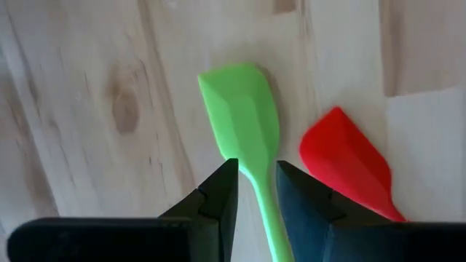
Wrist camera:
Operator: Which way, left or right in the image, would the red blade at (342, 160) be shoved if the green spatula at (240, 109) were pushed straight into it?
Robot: right
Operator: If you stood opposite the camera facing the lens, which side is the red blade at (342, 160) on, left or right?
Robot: left
